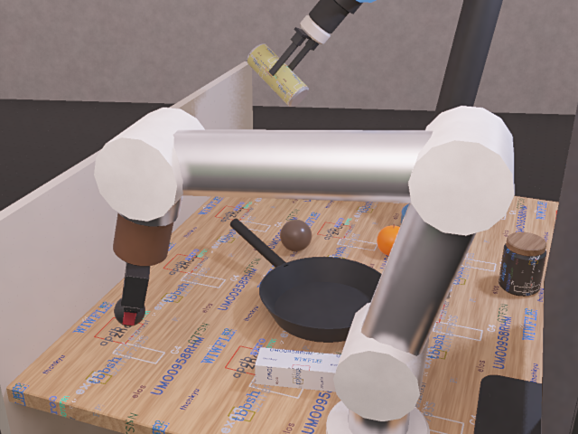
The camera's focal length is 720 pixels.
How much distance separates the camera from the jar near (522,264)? 133 cm.
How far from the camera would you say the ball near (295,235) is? 147 cm.
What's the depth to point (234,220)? 147 cm.
